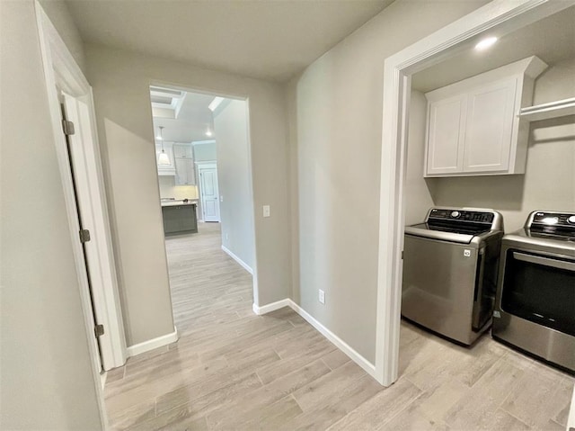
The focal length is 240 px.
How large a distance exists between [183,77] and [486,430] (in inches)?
127

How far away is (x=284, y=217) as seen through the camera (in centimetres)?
266

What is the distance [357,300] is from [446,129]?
1.94m

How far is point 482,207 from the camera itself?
243 centimetres

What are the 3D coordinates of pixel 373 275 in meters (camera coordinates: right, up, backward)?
(0.62, -0.43, -1.71)

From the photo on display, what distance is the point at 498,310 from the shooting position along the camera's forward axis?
2.04 metres

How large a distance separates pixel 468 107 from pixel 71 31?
3061 mm

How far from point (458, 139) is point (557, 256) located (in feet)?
4.08

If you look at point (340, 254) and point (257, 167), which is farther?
point (257, 167)

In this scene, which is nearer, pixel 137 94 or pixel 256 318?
pixel 137 94

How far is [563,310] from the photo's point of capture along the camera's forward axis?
1.72m

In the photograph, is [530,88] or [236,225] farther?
[236,225]

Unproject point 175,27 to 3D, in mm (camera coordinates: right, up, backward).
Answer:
(-721, 1210, -1532)

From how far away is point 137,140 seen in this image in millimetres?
1871

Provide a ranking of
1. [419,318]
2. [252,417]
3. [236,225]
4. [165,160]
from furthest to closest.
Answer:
[165,160] → [236,225] → [419,318] → [252,417]

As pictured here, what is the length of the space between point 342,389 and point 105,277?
1.92m

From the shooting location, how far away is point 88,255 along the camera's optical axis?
173 centimetres

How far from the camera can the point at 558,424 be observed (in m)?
1.40

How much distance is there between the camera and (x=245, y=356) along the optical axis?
2004 mm

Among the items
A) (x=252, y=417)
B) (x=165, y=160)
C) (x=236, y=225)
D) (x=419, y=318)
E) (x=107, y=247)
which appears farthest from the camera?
(x=165, y=160)

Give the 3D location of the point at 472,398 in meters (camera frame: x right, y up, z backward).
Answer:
(1.23, -1.21, -1.58)

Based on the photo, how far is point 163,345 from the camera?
2146 millimetres

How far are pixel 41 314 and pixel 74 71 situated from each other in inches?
52.3
